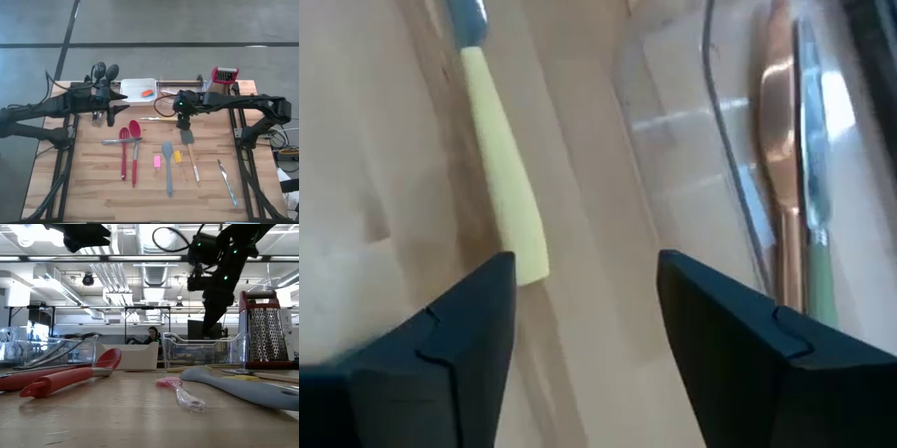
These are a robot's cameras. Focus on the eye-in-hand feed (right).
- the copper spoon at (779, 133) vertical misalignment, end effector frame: 0.6 cm up
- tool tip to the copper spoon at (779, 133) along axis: 13.7 cm
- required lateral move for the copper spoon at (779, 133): right
